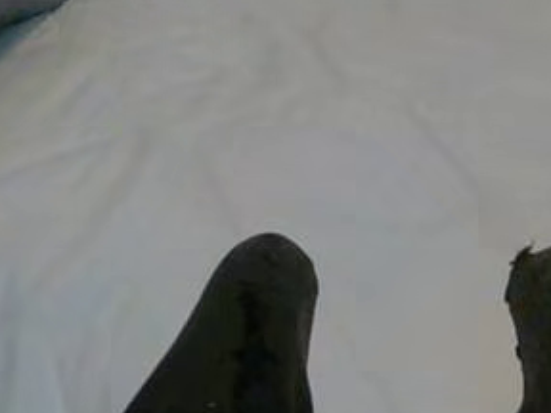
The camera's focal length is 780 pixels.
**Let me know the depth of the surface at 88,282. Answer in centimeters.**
32.3

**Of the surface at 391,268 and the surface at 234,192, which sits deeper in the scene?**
surface at 234,192

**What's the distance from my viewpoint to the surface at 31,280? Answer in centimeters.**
33.0

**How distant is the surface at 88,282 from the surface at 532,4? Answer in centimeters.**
30.3

